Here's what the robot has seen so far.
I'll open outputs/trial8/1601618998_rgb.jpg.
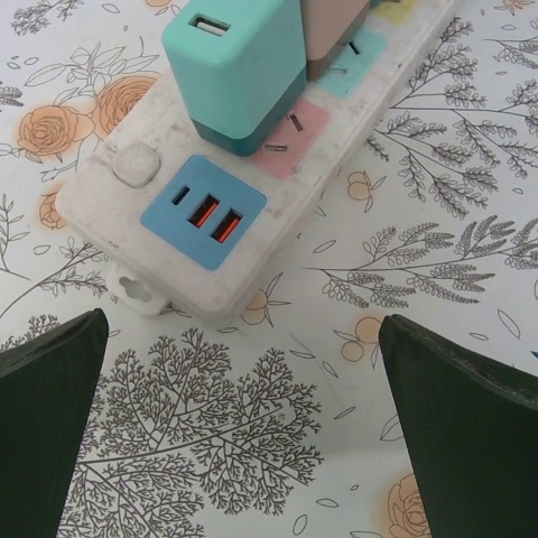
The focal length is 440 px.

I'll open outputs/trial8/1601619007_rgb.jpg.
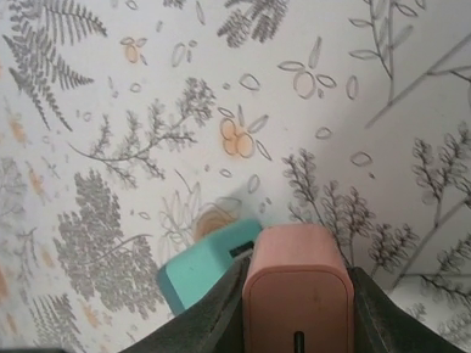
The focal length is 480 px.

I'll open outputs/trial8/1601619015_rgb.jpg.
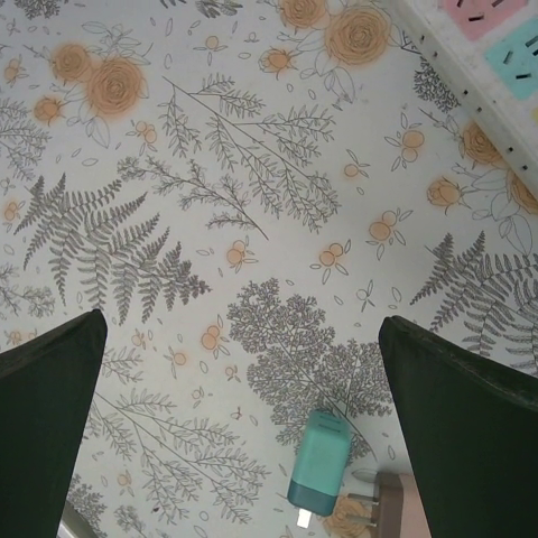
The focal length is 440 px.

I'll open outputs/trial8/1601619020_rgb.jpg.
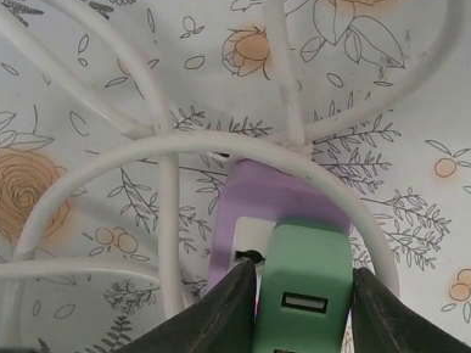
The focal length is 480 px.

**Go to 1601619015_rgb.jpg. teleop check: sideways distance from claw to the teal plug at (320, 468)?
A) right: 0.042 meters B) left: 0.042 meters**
A

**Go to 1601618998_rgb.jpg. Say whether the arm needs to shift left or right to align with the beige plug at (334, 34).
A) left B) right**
B

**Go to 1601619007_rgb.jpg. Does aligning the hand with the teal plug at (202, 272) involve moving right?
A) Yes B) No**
B

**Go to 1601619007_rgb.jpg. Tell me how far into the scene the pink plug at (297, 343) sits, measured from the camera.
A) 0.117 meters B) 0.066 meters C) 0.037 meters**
A

